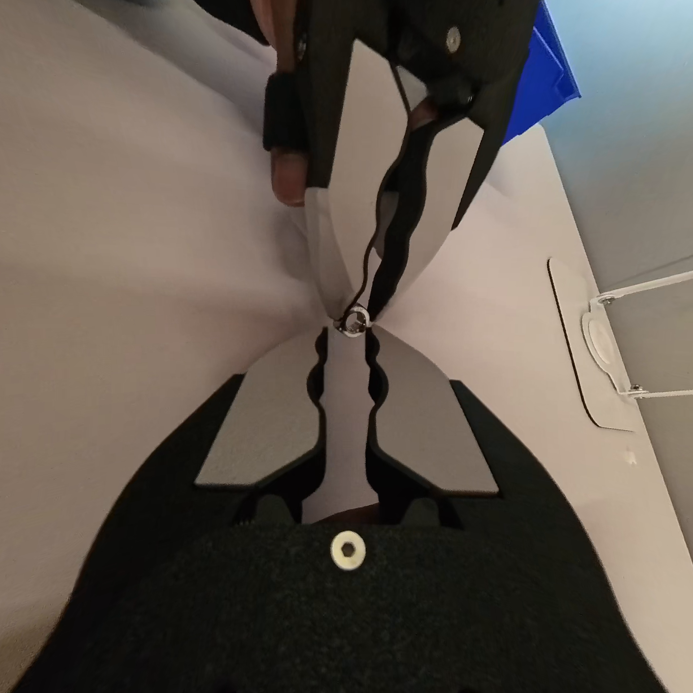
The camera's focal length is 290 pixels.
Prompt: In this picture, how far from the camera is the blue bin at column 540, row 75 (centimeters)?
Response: Approximately 24.5cm

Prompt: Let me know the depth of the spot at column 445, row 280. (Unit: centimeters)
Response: Approximately 24.3cm

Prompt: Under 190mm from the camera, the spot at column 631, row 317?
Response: No

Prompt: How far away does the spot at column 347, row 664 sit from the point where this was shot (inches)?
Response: Approximately 1.5in

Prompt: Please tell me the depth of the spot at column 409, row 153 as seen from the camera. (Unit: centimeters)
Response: Approximately 12.0cm

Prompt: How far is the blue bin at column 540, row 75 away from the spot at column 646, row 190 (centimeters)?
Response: Approximately 37.4cm

